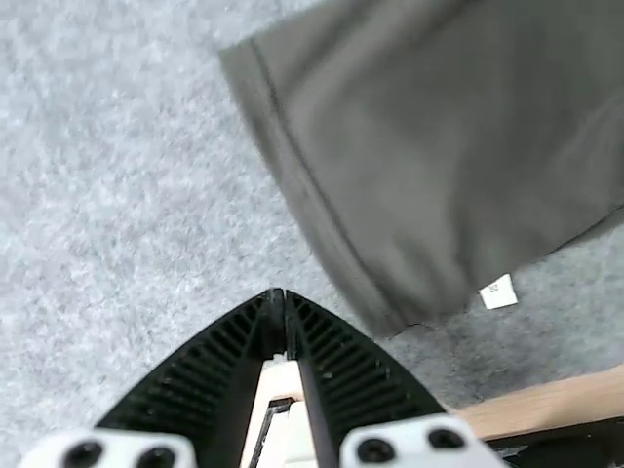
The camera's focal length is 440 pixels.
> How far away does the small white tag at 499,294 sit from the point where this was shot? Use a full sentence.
Seen from the camera, the small white tag at 499,294 lies at a depth of 0.231 m.
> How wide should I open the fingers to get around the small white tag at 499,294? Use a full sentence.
For the small white tag at 499,294, the width is 0.016 m.
